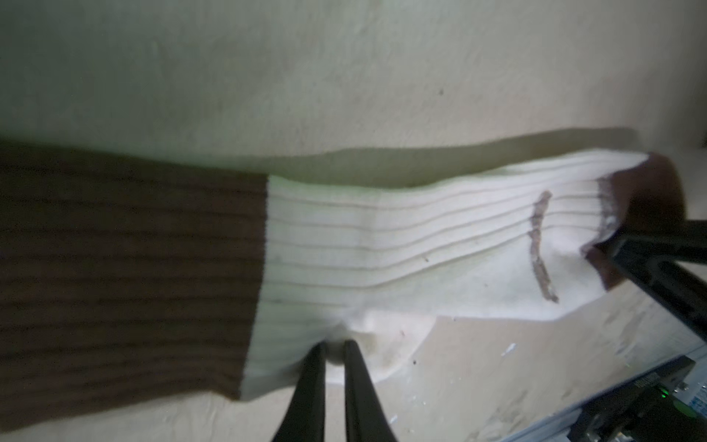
<question>Which has the larger depth value, the surface at column 300, row 284 or the surface at column 293, row 388? Answer in a sentence.</question>
<answer>For the surface at column 300, row 284 versus the surface at column 293, row 388, the deeper object is the surface at column 293, row 388.</answer>
<question>By how much does the camera's distance to the surface at column 586, row 315 exceed its distance to the surface at column 209, row 225? Answer in a sentence.</question>
<answer>Compared with the surface at column 209, row 225, the surface at column 586, row 315 is farther from the lens by 98 millimetres.</answer>
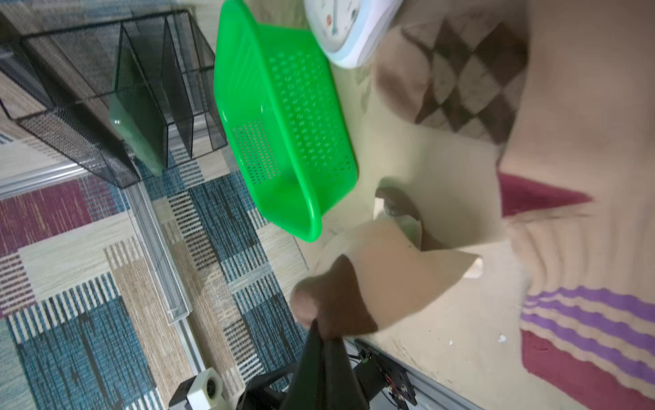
<question>Which has the larger depth value, the surface at column 411, row 335 or the surface at column 97, row 317? Answer in a sentence.</question>
<answer>For the surface at column 411, row 335 versus the surface at column 97, row 317, the deeper object is the surface at column 97, row 317.</answer>
<question>By how much does the camera's distance to the surface at column 217, row 158 exceed its distance to the surface at column 202, row 310? Answer in a sentence.</question>
<answer>Compared with the surface at column 202, row 310, the surface at column 217, row 158 is farther from the lens by 107 millimetres.</answer>
